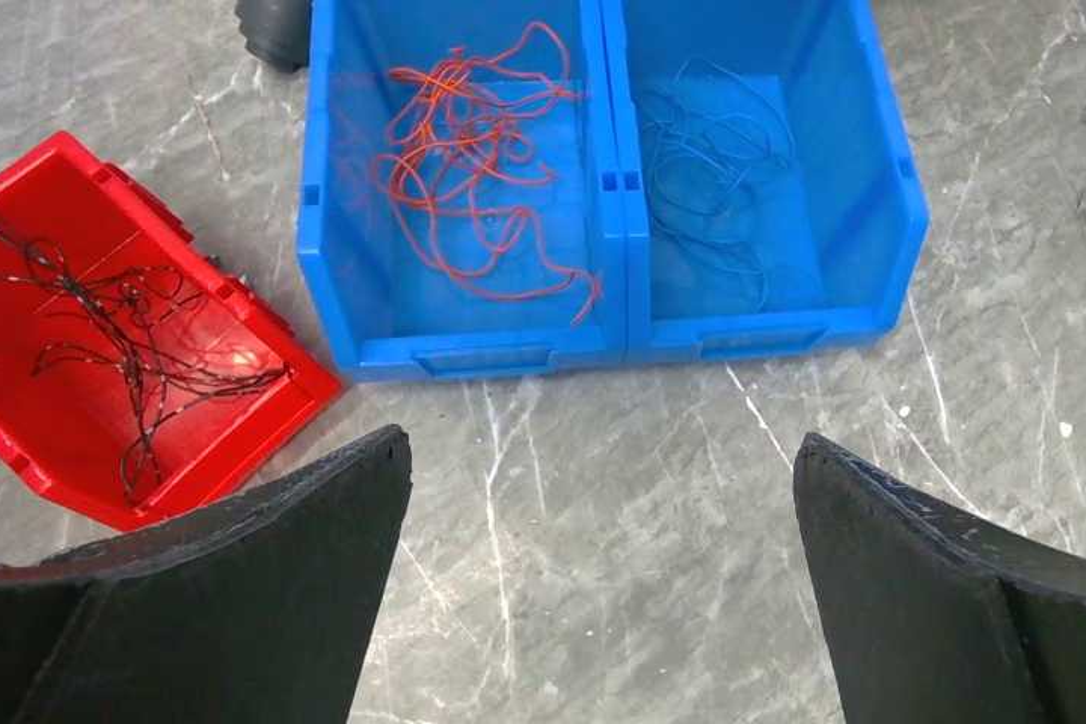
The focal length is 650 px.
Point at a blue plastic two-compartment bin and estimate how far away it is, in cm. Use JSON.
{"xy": [828, 225], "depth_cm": 41.5}
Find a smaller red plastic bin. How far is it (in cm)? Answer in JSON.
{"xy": [64, 423], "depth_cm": 33.4}
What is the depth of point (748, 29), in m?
0.44
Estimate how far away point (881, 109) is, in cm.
34.2
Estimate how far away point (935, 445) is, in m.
0.41
